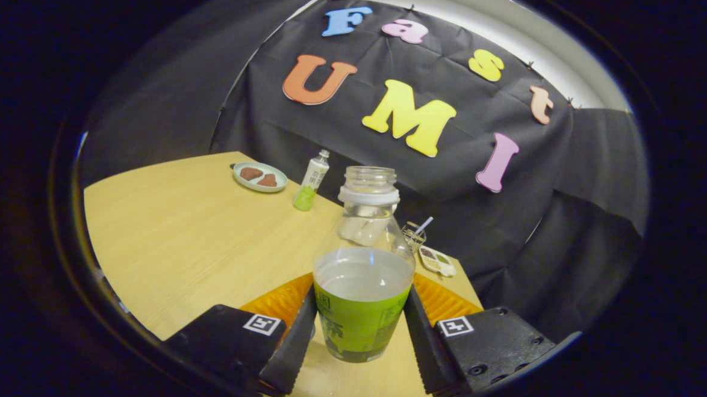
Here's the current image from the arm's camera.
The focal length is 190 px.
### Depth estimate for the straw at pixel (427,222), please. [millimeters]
~611 mm

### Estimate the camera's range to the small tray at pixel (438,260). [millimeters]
~620 mm

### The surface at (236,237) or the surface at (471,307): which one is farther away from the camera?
The surface at (236,237)

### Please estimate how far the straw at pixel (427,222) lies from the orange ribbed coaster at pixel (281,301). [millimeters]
~593 mm

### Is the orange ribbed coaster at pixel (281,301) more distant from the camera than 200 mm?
No

